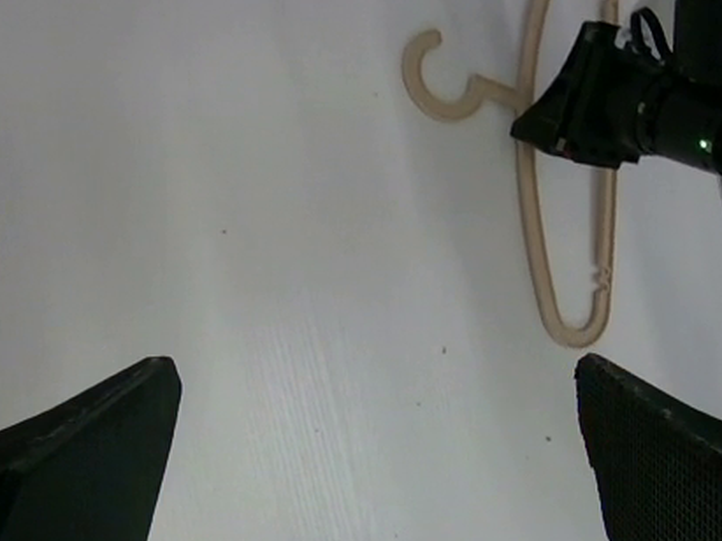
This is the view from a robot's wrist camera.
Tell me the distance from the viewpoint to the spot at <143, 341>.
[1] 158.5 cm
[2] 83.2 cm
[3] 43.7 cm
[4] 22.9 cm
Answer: 3
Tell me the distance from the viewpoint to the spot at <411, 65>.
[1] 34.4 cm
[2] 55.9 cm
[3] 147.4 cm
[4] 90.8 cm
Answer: 2
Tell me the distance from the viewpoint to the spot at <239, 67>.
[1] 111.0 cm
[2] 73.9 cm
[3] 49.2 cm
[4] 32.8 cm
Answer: 3
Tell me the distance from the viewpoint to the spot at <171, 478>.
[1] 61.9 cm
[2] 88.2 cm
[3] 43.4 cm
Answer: 3
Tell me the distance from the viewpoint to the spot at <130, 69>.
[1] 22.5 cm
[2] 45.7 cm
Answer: 2
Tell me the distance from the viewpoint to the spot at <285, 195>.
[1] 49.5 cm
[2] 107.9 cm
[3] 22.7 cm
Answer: 1
